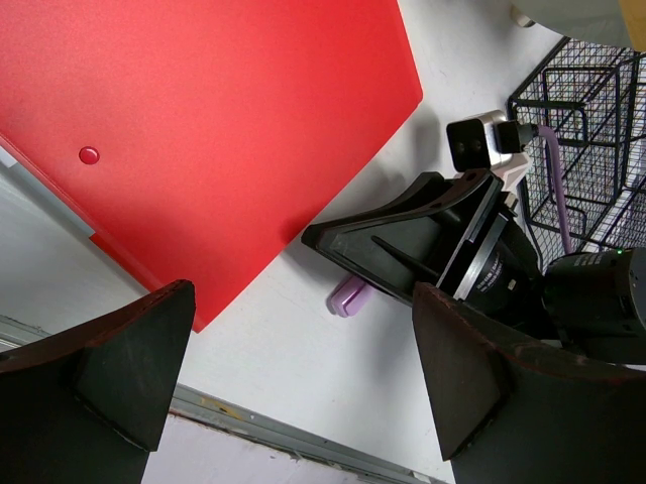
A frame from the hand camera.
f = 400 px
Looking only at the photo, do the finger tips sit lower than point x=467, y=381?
no
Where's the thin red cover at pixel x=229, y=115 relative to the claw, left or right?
left
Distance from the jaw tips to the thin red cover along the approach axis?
0.108m
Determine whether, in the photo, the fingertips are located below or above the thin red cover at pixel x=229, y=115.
below
